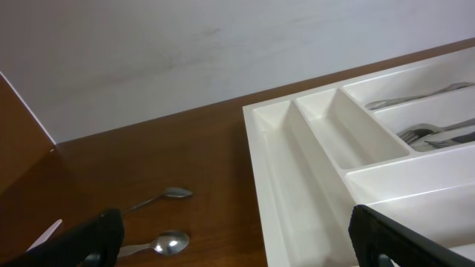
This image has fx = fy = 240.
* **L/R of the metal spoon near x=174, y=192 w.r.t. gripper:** left
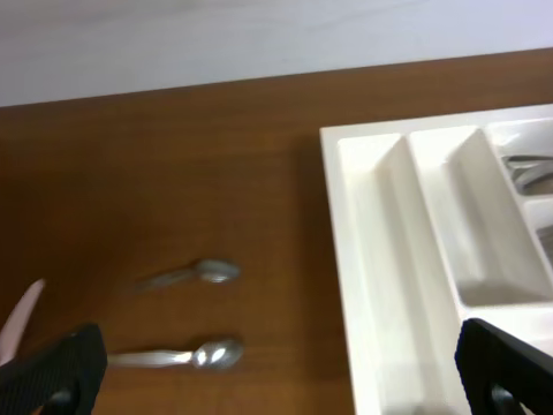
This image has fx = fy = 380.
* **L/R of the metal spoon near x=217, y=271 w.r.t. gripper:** left
